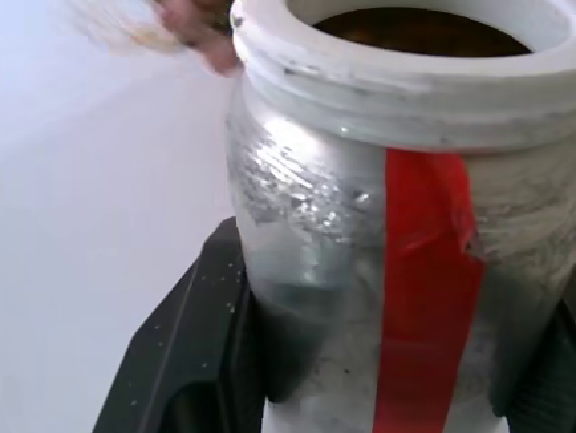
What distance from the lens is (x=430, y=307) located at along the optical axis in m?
0.056

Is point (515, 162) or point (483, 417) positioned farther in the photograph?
point (483, 417)

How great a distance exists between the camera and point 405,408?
67 millimetres

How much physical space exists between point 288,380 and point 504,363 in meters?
0.029

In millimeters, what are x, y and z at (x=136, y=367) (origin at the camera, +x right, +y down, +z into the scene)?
(-17, 17, 64)

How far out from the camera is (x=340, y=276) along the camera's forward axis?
0.057 metres

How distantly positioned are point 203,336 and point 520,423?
4.9 centimetres

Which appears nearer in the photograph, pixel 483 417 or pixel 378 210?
pixel 378 210

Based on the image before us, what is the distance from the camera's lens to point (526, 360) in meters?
0.068

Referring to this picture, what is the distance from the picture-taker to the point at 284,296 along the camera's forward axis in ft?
0.208

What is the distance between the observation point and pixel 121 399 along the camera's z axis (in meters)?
0.062

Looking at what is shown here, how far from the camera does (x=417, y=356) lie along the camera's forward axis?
61mm

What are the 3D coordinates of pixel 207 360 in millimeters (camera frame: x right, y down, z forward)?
(-9, 16, 61)

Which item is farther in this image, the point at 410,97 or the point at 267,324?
the point at 267,324

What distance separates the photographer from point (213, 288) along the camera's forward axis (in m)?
0.070

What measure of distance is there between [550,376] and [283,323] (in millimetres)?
35

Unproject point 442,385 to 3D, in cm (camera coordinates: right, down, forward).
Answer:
(1.9, 2.1, 6.4)

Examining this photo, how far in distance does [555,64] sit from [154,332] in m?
0.055

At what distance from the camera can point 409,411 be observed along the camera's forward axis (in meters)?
0.068

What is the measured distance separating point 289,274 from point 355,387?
1.8 cm

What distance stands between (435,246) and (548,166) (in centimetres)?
1.5
